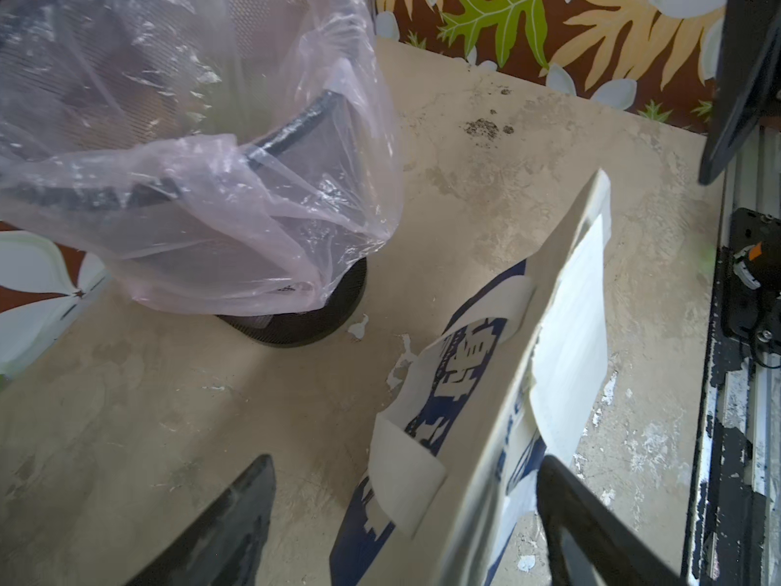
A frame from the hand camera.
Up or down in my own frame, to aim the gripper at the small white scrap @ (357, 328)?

down

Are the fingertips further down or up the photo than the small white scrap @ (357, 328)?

down

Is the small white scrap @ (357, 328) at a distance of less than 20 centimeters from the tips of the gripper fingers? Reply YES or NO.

NO

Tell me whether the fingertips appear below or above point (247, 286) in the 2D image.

below

